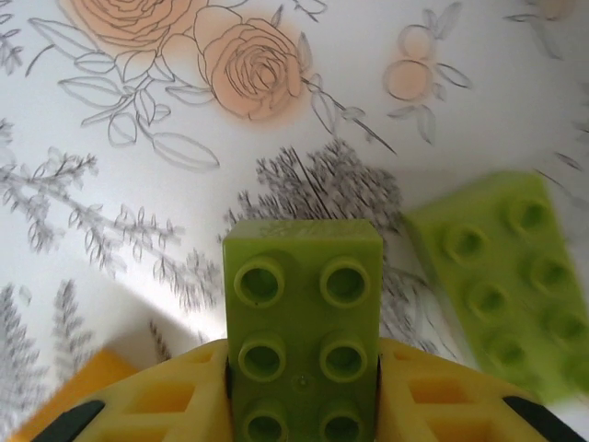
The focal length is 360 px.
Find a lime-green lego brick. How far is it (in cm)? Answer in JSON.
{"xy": [309, 308], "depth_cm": 7.1}
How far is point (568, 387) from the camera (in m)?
0.095
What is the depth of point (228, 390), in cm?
7.4
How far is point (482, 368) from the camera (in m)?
0.096
